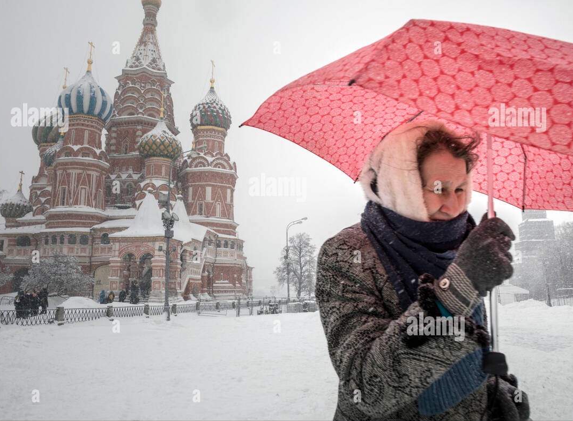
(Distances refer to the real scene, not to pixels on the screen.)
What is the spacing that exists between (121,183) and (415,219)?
115ft

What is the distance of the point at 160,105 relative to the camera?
34.7m

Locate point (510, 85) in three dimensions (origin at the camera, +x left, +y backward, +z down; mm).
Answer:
(-696, -1162, -389)

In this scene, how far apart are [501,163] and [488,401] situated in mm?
1298

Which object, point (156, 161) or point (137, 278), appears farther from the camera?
point (156, 161)

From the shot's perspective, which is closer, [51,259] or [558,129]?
[558,129]

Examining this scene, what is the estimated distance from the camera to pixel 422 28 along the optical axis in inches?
47.1

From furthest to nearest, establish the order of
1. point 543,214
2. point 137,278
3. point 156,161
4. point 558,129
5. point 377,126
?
1. point 156,161
2. point 137,278
3. point 543,214
4. point 377,126
5. point 558,129

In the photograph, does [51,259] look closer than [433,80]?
No

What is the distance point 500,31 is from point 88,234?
31.6 m

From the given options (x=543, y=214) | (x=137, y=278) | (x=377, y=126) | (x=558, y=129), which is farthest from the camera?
(x=137, y=278)

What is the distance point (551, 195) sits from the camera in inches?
75.5

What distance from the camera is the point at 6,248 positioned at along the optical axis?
30.0 m

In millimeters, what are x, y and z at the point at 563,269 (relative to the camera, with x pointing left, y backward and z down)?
(-16412, -22201, 3520)

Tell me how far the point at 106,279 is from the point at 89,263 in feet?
5.76

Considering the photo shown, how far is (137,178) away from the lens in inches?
1290

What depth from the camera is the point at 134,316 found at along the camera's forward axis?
15414 mm

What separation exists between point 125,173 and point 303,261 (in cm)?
1799

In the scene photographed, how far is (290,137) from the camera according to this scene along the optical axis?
207 centimetres

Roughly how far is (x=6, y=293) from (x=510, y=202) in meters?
36.6

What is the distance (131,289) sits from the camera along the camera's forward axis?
23837 millimetres

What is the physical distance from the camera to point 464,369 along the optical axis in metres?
1.09

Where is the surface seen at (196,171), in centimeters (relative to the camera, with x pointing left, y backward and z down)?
(800, -3240, -344)
